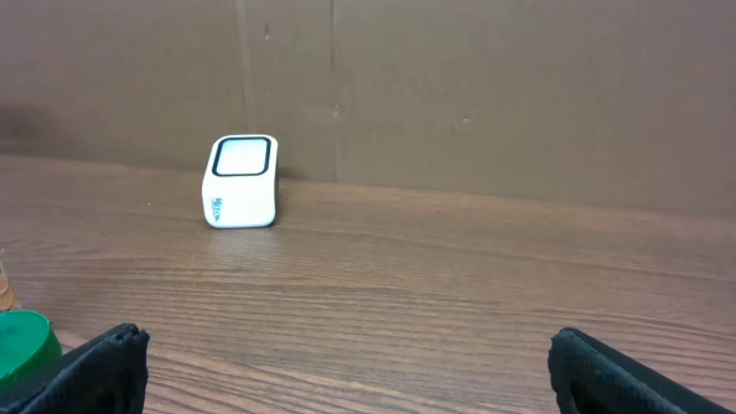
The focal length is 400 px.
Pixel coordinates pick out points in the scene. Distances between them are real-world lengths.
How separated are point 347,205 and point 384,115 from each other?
14.4 cm

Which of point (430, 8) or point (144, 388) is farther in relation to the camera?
point (430, 8)

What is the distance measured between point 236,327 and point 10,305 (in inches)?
6.74

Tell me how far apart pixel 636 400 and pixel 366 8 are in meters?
0.559

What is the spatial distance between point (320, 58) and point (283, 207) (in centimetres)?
22.2

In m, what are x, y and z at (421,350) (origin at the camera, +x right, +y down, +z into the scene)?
(0.045, 0.119, 0.337)

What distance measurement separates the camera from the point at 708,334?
1.188 ft

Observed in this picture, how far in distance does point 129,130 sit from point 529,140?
66.5cm

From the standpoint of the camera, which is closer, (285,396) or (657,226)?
(285,396)

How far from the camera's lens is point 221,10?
575 millimetres

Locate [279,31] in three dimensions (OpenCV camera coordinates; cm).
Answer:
(-12.8, -25.3, 57.1)

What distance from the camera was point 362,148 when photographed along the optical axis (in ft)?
2.044

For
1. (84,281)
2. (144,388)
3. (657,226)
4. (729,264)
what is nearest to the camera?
(144,388)

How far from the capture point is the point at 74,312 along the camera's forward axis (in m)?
0.368

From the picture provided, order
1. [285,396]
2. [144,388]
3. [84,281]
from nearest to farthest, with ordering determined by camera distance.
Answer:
[144,388]
[285,396]
[84,281]

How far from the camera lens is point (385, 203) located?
586 millimetres

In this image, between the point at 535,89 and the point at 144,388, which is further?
the point at 535,89

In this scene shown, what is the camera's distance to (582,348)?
0.084 meters

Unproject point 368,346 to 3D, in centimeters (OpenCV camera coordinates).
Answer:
(0.0, 11.7, 34.0)

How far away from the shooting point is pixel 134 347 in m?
0.089

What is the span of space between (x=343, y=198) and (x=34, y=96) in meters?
0.610

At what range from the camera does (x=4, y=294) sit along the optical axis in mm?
299

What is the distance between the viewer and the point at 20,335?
0.220 meters
